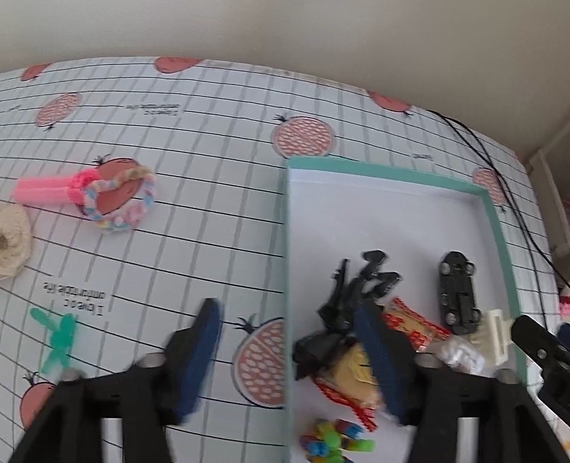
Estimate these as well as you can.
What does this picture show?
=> It shows a tabletop with a checked, fruit-patterned covering, holding a white tray of small odds and ends, with a few other small items lying beside it.
How far does the camera sit from the counter @ x=194, y=171? No need to be exact. Don't use digits.
=> two hundred forty-eight millimetres
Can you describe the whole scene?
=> A white tray with a green rim sits on a surface covered in a white checked pattern with red fruit and writing. The tray holds dark hair clips, shiny wrapped packets and a small multicolored item, while a pink object, a fuzzy pastel ring, a small green item and a beige round item lie to its left. Blurry dark gripper parts show at the bottom, and a dark cable runs along the right side near a plain wall.
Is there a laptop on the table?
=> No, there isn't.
